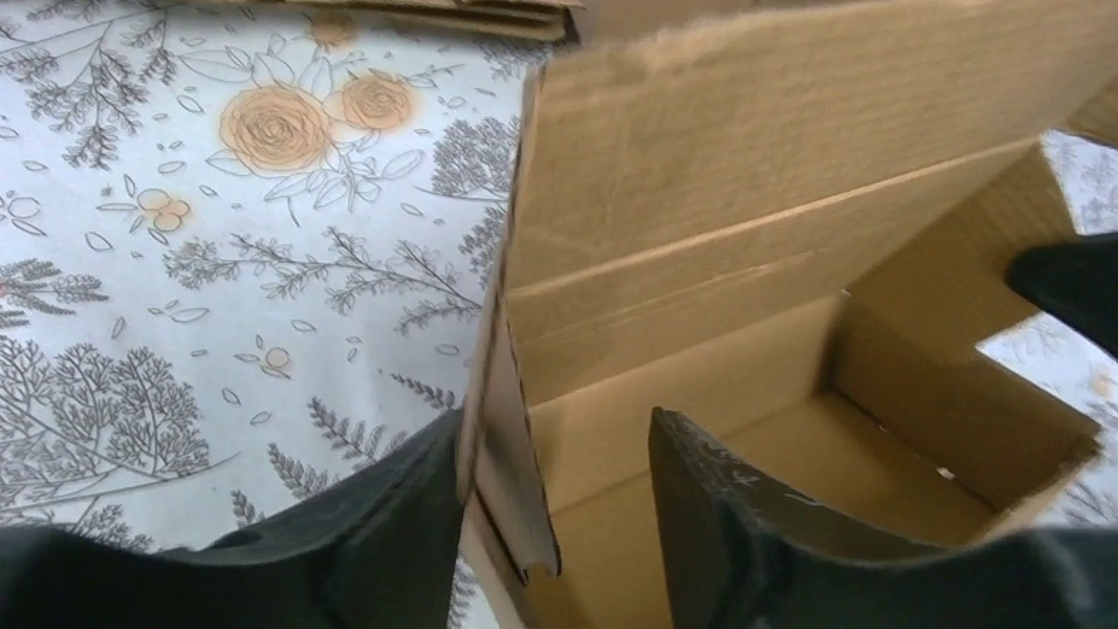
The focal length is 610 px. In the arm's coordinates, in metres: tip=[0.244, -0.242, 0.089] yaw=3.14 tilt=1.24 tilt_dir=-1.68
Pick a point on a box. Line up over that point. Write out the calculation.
Box: pixel (786, 195)
Spot straight below the gripper: (494, 472)
Gap right in the picture: about 0.033 m
Gap up in the picture: about 0.040 m
Picture right, in the arm's axes = (cos(yaw), sin(yaw)) = (cos(3.14), sin(3.14)) = (-1.000, 0.002)
Picture up, in the arm's axes = (-sin(yaw), cos(yaw)) = (-0.002, -1.000)
Move = gap right * picture right + gap up * picture up = 0.033 * (-1.000, 0.002) + 0.040 * (-0.002, -1.000) = (-0.033, -0.040) m
Target = tip + move = (0.244, -0.242) + (-0.033, -0.040) = (0.211, -0.282) m
Distance to move = sqrt((-0.033)^2 + (-0.040)^2) = 0.052 m
Lined up before moving (within 0.02 m)? 0.052 >= 0.02, so no
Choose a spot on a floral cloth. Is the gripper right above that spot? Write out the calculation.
Floral cloth: pixel (237, 162)
Spot straight below the gripper: (494, 472)
Gap right in the picture: about -0.103 m
Gap up in the picture: about 0.109 m
Picture right, in the arm's axes = (cos(yaw), sin(yaw)) = (cos(3.14), sin(3.14)) = (-1.000, 0.002)
Picture up, in the arm's axes = (-sin(yaw), cos(yaw)) = (-0.002, -1.000)
Move = gap right * picture right + gap up * picture up = -0.103 * (-1.000, 0.002) + 0.109 * (-0.002, -1.000) = (0.103, -0.109) m
Target = tip + move = (0.244, -0.242) + (0.103, -0.109) = (0.347, -0.351) m
Distance to move = sqrt(0.103^2 + (-0.109)^2) = 0.150 m
Lined up (within 0.02 m)? 0.150 >= 0.02, so no
